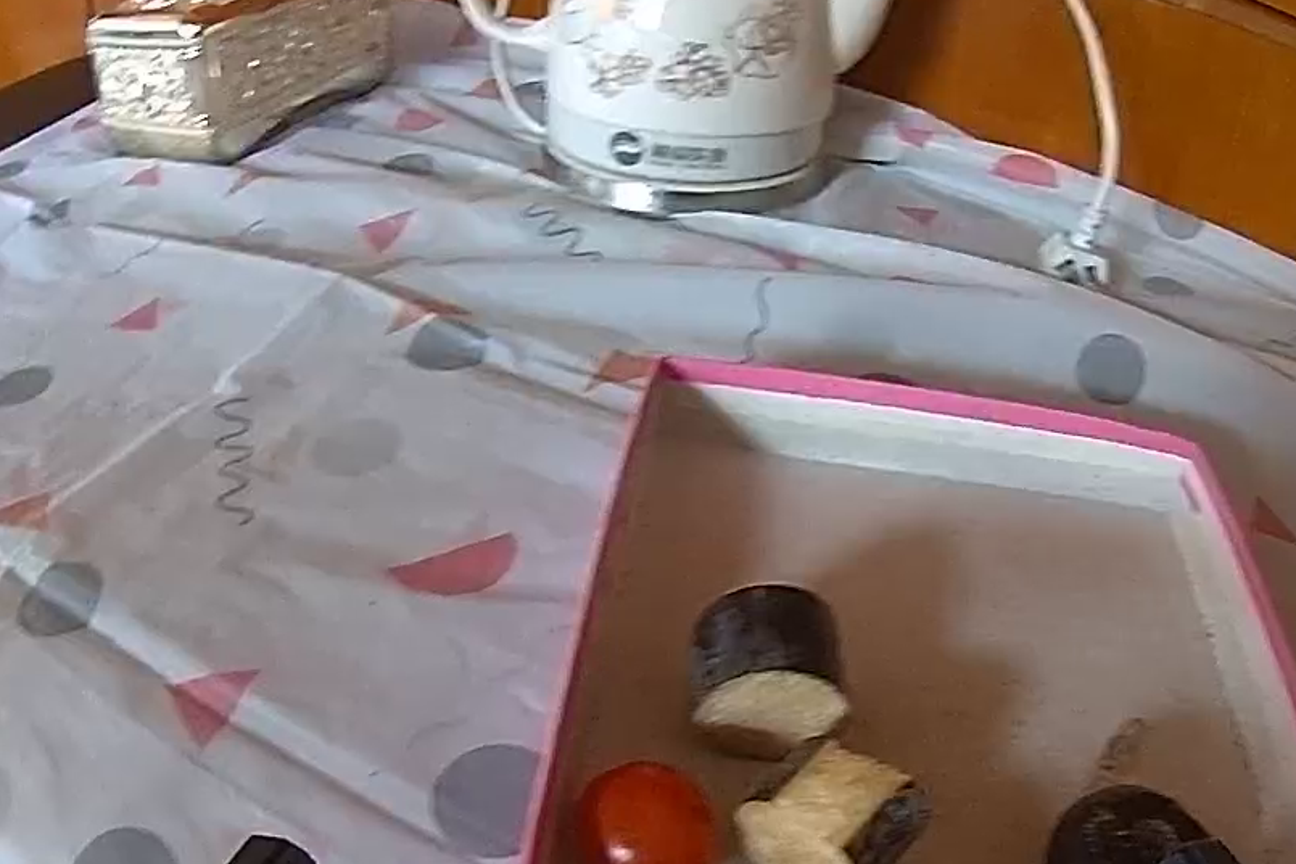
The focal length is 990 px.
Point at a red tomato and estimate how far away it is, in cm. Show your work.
Position in the image: (646, 834)
Edge pixels: (588, 861), (709, 805)
Span in pixels = sqrt((709 - 588)^2 + (861 - 805)^2) = 133 px
Actual span ≈ 2.7 cm
Distance from the camera = focal length * actual span / span in pixels = 990 * 2.7 / 133 = 20.1 cm
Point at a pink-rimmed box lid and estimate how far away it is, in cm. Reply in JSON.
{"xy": [1090, 613], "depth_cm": 28.2}
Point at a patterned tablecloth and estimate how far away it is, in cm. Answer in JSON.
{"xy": [179, 432], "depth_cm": 30.2}
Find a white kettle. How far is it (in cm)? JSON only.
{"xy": [694, 29], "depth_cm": 39.9}
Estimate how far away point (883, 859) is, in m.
0.19
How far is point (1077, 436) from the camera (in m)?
0.31
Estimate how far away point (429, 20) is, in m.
0.60
